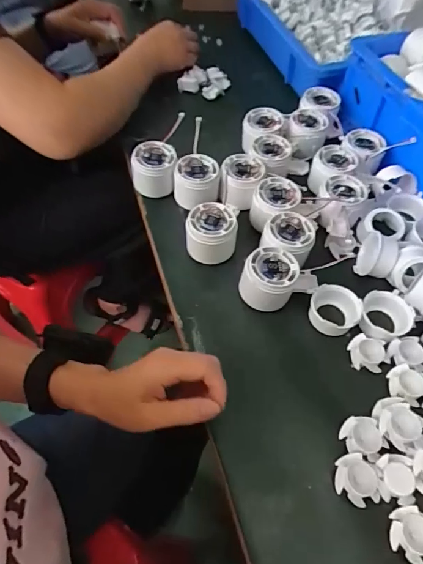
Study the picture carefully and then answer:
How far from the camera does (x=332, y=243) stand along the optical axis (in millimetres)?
508

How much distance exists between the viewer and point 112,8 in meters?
0.668

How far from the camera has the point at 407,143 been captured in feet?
1.701

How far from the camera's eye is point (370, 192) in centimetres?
54.6

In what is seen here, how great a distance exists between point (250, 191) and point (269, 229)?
6.7cm

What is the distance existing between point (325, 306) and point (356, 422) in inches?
5.36

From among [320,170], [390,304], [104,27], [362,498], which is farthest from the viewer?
[104,27]

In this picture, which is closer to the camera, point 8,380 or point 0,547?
point 0,547

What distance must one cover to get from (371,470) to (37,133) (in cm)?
53.5

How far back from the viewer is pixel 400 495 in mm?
349

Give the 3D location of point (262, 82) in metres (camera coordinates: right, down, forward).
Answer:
(0.093, -0.364, 0.741)

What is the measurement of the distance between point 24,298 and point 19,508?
0.665 metres

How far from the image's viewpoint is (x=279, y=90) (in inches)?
28.37

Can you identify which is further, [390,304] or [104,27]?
[104,27]

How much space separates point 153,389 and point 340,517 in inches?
7.67

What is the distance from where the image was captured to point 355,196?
1.621 feet

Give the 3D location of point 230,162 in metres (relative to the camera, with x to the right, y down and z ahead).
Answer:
(0.024, -0.152, 0.516)

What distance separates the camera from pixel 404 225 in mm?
505

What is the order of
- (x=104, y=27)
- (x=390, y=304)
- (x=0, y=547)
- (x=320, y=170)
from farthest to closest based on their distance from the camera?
(x=104, y=27)
(x=320, y=170)
(x=390, y=304)
(x=0, y=547)

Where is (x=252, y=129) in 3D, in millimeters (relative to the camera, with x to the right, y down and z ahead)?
(58, -213, 567)

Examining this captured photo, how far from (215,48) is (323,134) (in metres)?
0.333

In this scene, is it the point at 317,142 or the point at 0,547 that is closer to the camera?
the point at 0,547

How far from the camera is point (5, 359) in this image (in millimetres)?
372
